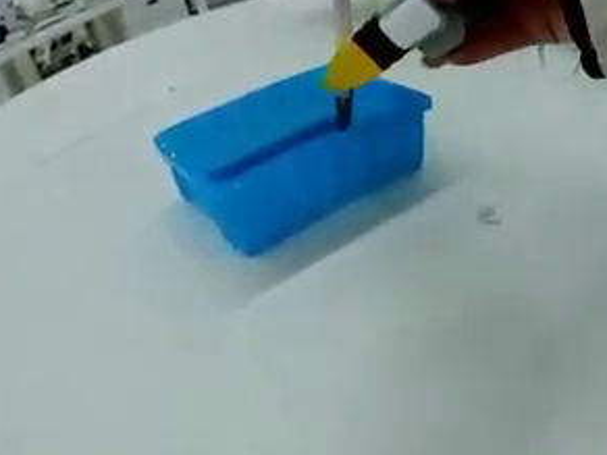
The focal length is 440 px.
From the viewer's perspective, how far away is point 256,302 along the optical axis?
0.24 metres

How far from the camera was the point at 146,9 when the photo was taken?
2272mm

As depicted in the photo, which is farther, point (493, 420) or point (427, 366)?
point (427, 366)

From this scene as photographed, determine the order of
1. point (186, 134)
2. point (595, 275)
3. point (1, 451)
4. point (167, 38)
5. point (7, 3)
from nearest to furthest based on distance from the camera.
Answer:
point (1, 451) → point (595, 275) → point (186, 134) → point (167, 38) → point (7, 3)

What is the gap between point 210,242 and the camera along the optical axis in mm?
285

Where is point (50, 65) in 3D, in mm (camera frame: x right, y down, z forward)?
(-2406, -1715, 3634)

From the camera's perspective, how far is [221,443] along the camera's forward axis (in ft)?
0.57

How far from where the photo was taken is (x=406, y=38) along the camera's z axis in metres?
0.21

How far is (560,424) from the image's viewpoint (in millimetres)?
157

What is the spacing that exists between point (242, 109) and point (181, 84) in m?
0.28

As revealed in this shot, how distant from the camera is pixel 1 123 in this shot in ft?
2.27

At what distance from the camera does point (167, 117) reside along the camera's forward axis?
477mm

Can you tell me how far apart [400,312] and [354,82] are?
134mm

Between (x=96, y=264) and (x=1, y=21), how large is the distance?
18.156ft

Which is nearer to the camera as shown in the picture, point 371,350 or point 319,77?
point 371,350

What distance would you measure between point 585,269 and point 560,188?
82 mm

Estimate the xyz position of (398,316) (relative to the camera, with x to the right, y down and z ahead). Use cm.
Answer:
(4.9, 4.4, 21.7)

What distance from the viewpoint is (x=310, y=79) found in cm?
36.1

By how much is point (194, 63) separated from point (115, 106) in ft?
0.49

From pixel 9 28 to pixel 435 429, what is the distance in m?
5.71

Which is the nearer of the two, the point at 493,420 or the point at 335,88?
the point at 493,420

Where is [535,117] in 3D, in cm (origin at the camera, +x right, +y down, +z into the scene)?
(21.9, -11.0, 36.7)

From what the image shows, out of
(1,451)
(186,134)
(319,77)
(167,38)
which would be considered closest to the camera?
(1,451)
